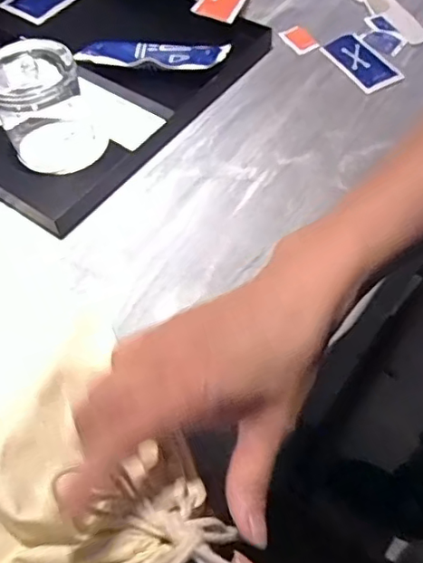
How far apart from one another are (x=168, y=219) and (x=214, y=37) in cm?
23.2

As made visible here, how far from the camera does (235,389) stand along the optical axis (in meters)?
0.24

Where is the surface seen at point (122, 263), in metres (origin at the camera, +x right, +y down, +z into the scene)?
(-0.071, -0.014, 0.447)

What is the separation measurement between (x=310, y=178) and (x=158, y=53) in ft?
0.71

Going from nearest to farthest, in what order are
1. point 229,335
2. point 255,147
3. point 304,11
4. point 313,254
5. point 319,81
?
point 229,335, point 313,254, point 255,147, point 319,81, point 304,11

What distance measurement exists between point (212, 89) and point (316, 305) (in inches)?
13.86

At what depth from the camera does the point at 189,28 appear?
1.928 feet

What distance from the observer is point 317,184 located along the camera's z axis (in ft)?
1.60

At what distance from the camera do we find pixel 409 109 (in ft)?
1.76

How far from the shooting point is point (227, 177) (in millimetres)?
497

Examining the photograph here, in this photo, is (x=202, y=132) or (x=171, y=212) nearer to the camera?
(x=171, y=212)

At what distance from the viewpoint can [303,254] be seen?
282 mm

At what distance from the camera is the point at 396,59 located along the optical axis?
0.59m

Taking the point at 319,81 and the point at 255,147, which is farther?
the point at 319,81

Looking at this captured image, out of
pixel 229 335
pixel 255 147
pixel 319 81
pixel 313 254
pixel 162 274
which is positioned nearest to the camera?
pixel 229 335

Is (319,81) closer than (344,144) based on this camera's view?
No

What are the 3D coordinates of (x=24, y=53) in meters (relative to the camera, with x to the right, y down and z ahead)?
(-0.161, -0.196, 0.486)

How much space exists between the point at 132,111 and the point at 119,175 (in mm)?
82

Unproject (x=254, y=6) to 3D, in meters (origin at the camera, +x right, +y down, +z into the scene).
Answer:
(0.049, -0.313, 0.645)

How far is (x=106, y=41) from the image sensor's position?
0.59m

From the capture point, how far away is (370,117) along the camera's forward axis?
0.54 meters

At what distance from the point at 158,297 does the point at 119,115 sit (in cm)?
20.8

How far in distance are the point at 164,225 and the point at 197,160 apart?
0.08 m
